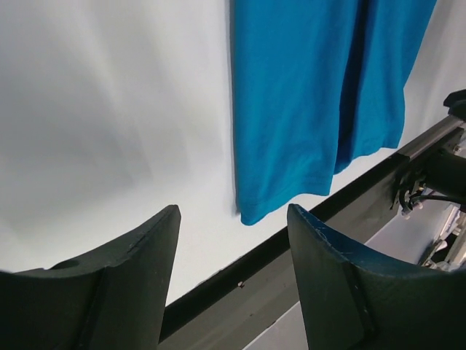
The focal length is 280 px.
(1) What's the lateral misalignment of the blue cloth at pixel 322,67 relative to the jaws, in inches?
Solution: About 2.6 in right, I think.
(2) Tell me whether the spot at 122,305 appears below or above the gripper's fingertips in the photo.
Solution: In the photo, the spot at 122,305 is below the gripper's fingertips.
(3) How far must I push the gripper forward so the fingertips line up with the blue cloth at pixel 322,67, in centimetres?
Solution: 10.5 cm forward.
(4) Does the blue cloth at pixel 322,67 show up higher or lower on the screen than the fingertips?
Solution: In the picture, the blue cloth at pixel 322,67 appears higher than the fingertips.
